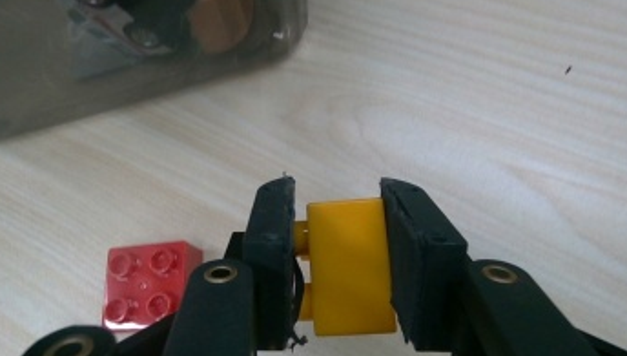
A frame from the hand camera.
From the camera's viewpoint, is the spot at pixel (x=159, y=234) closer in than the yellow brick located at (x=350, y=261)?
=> No
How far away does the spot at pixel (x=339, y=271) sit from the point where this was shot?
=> 9.1cm
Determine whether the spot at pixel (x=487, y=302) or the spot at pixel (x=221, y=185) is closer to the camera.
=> The spot at pixel (x=487, y=302)
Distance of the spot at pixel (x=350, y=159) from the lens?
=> 17.6cm
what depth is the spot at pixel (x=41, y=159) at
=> 19.2cm
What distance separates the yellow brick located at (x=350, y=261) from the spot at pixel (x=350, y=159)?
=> 8.9cm
